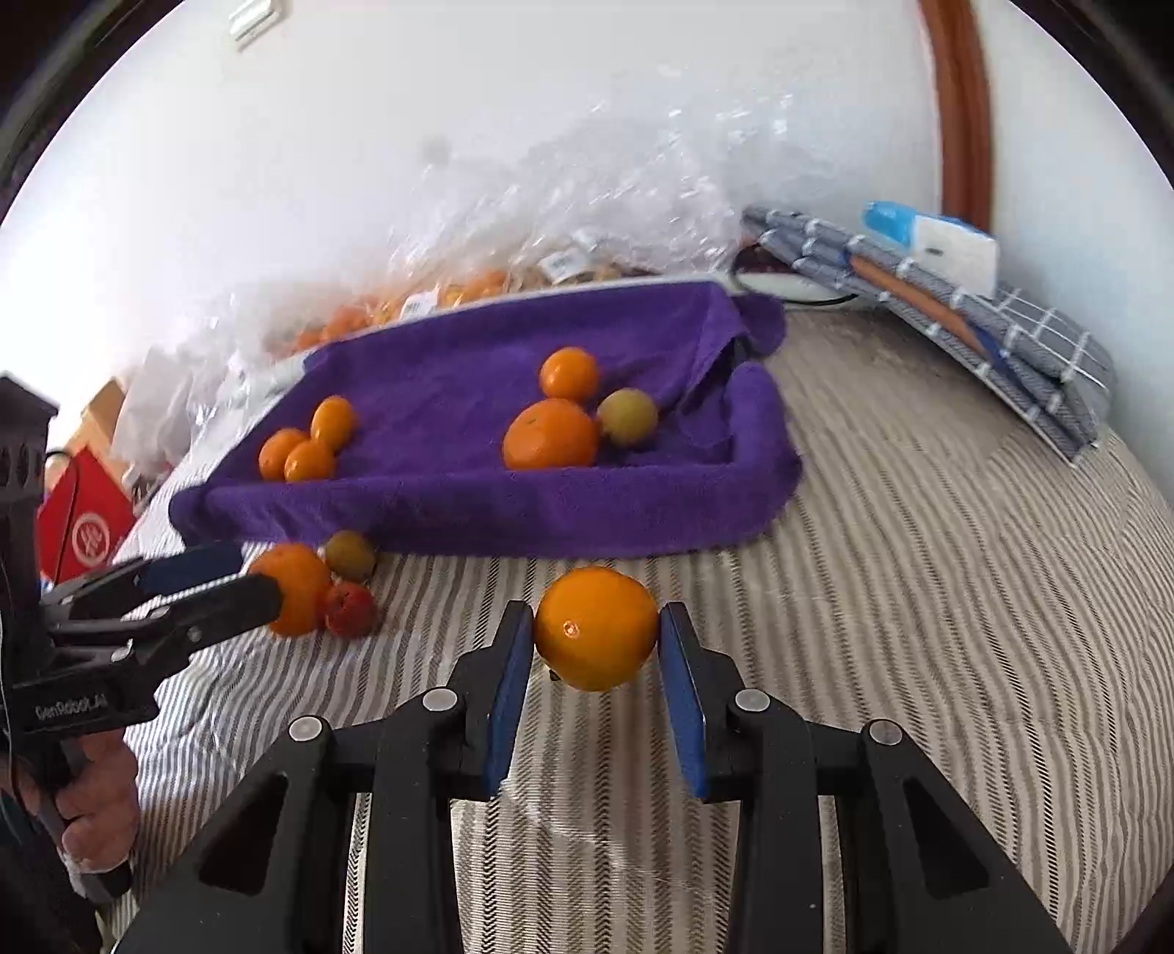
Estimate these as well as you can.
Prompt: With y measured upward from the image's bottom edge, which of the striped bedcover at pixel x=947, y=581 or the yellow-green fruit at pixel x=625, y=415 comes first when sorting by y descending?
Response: the yellow-green fruit

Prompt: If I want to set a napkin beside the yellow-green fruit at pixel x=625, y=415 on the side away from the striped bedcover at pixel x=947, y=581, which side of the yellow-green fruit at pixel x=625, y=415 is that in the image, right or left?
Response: left

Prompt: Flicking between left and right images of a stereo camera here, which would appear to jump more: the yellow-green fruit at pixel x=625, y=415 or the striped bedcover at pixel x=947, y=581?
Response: the striped bedcover

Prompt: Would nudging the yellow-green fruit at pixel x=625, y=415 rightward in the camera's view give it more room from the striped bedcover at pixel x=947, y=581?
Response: no

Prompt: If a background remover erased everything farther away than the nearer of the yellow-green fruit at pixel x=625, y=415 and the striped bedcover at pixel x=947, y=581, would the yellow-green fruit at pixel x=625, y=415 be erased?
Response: yes

